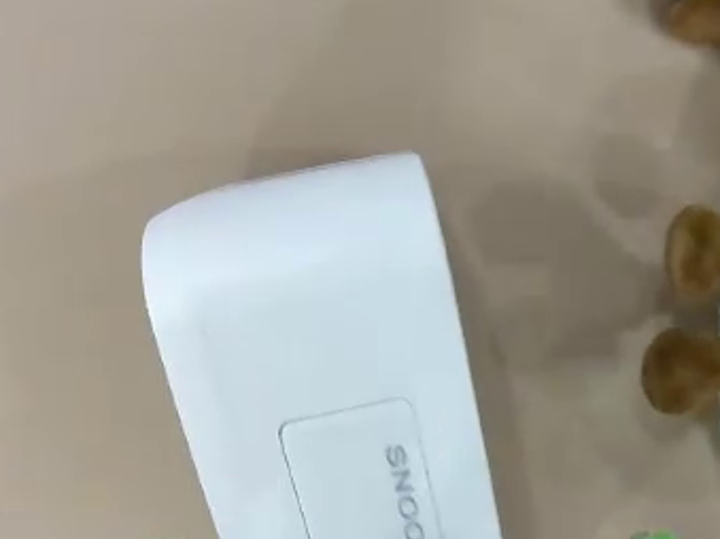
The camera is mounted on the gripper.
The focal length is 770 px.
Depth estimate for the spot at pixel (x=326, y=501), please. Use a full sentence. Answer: Looking through the camera, the spot at pixel (x=326, y=501) is about 117 millimetres away.
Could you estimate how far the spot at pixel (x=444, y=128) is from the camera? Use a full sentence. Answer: Judging by eye, the spot at pixel (x=444, y=128) is 177 millimetres from the camera.
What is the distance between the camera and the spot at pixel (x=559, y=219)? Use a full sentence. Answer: Along the camera's viewing axis, the spot at pixel (x=559, y=219) is 179 millimetres out.
